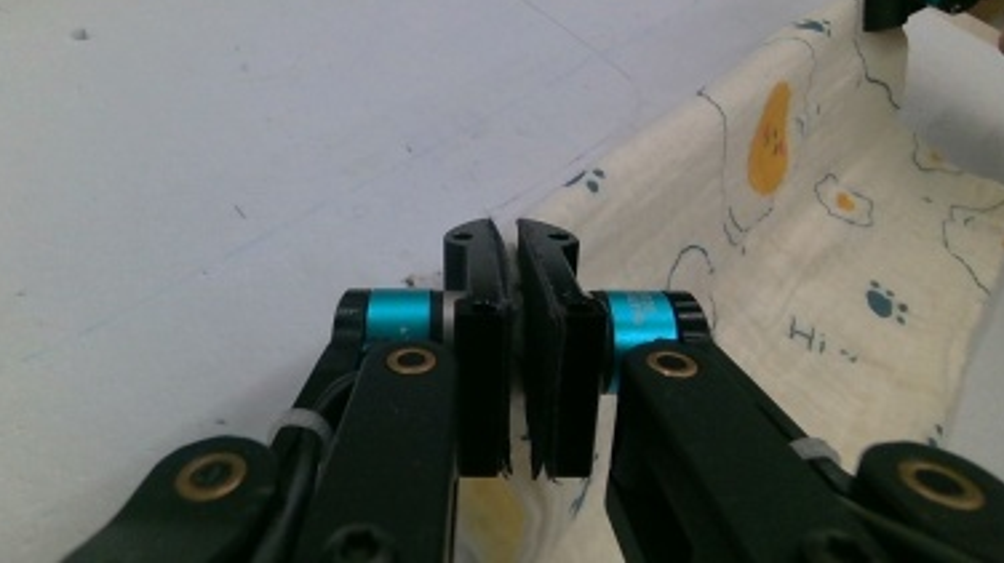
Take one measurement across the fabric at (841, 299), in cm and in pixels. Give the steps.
Physical size: about 13.7 cm
Opposite edges: (697, 97), (939, 435)
Size in the image = sqrt((939 - 697)^2 + (435 - 97)^2) = 416 px
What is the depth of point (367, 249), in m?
0.182
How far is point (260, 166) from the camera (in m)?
0.193
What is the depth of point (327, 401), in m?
0.073
